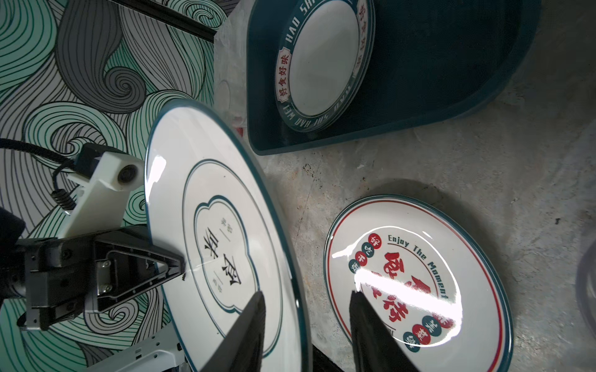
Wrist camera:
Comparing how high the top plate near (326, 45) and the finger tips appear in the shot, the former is higher.
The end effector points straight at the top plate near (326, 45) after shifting 32 mm right and 118 mm up.
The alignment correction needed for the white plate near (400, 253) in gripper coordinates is 111 mm right and 89 mm down.
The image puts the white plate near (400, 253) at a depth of 242 mm.
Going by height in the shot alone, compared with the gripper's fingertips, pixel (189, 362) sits lower.
